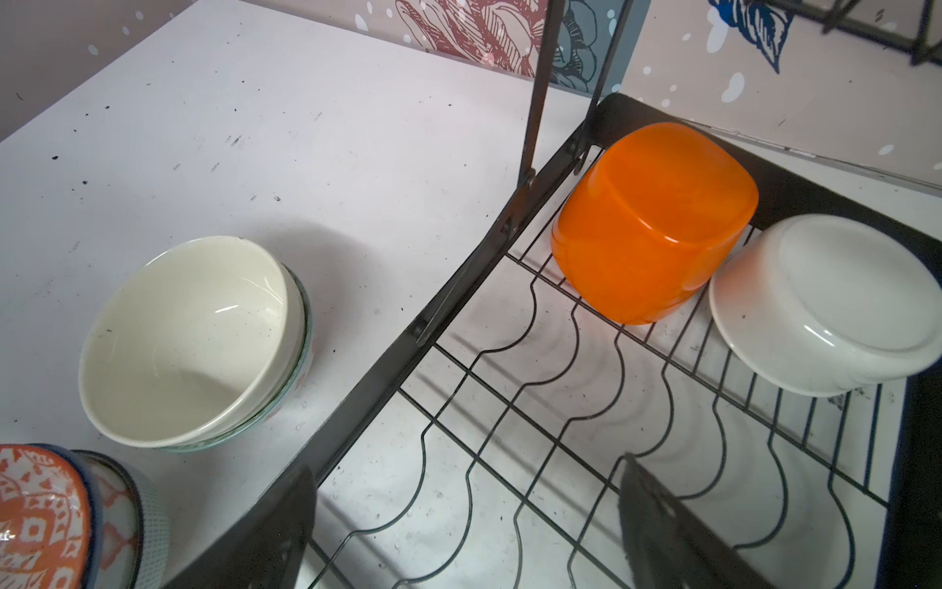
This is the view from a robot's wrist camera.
Input: For the white bowl at (837, 306), the stationary target, which direction must the orange bowl at (652, 220) be moved horizontally in the image?
Output: right
Input: Should the gripper go up or down in the frame to retreat from the orange bowl at (652, 220)?
Output: down
Input: Does a 5 centimeters forward stroke of the gripper carry the fingertips past the orange bowl at (652, 220)? Write 1 for yes and 0 for no.
Output: 0
